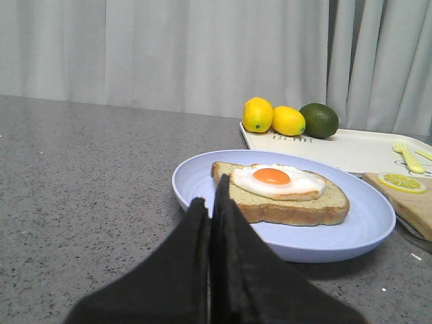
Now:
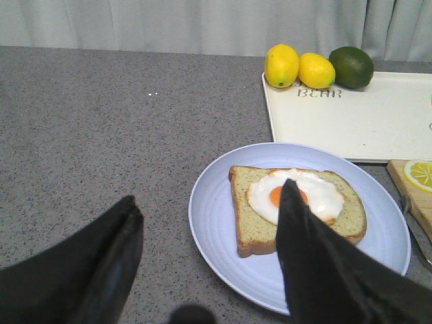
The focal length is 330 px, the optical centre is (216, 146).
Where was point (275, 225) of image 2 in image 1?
[259, 195]
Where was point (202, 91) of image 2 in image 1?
[184, 131]
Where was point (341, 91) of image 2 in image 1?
[311, 139]
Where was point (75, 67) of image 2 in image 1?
[63, 110]
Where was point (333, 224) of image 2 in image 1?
[316, 198]
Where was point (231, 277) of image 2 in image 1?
hidden
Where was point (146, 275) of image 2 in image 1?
[121, 235]
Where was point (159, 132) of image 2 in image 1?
[141, 149]
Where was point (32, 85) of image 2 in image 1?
[17, 116]
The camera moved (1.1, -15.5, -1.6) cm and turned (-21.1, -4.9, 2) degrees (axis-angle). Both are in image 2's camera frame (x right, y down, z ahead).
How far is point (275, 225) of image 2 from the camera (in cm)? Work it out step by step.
Match in image 1: (259, 195)
Lens distortion: small
With the camera's turn undone = (259, 195) rotated by (21.1, 4.9, -2) degrees = (289, 70)
Disparity in y = 70 - 225 = -155 px
Pixels from centre = 70 - 146 = -76 px
Depth = (focal length * move down - pixels from centre * move ahead) / disparity = (330 * (-15.5) - (-76) * (-1.6)) / (-155) = (-5115 - 121.6) / (-155) = -5236.6 / (-155) = 33.8 cm
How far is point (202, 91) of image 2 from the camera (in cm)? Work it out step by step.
Match in image 1: (184, 131)
Lens distortion: small
With the camera's turn undone = (184, 131) rotated by (21.1, 4.9, -2) degrees = (208, 2)
Disparity in y = 2 - 91 = -89 px
Pixels from centre = 2 - 146 = -144 px
Depth = (focal length * move down - pixels from centre * move ahead) / disparity = (330 * (-15.5) - (-144) * (-1.6)) / (-89) = (-5115 - 230.4) / (-89) = -5345.4 / (-89) = 60.1 cm
